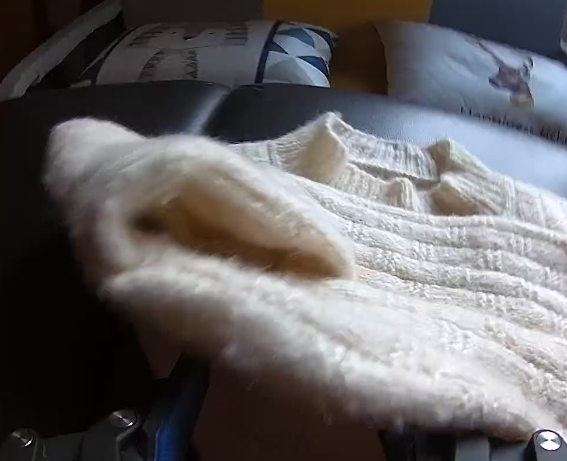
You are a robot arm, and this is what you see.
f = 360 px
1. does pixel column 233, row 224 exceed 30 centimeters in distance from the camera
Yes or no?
No
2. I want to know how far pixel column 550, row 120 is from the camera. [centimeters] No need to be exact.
54
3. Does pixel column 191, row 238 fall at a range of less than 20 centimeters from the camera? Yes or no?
Yes
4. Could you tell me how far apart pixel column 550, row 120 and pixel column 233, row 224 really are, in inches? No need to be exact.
28
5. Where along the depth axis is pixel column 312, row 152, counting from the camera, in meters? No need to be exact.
0.23
